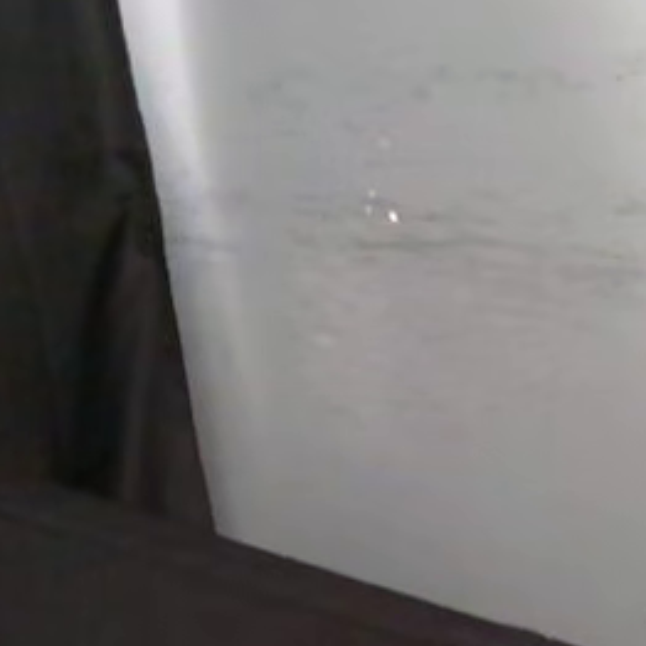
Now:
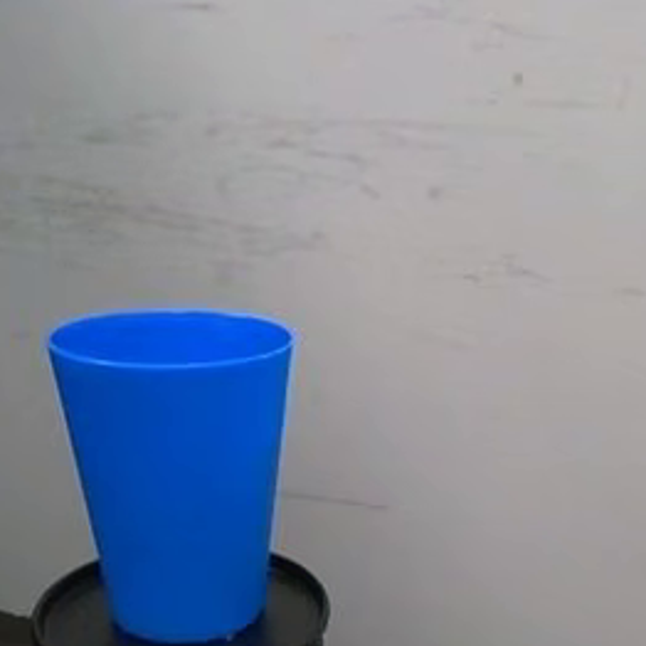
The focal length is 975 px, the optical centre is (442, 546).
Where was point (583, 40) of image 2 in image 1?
out of view
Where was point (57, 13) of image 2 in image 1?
[605, 101]
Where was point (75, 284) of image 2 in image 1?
[587, 343]
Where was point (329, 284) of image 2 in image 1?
out of view
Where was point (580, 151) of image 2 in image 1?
out of view
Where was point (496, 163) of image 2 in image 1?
out of view
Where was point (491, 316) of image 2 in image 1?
out of view
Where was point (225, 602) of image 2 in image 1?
out of view
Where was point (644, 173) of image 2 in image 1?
out of view
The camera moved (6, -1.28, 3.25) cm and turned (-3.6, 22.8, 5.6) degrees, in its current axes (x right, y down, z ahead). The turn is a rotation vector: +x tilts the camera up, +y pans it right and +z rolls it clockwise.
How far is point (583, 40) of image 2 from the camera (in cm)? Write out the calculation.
In image 1: out of view, so can't triangulate
Depth ≈ 57.3 cm
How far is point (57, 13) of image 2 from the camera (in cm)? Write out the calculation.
In image 1: (605, 101)
Lens distortion: too large to triangulate
Depth ≈ 62.6 cm
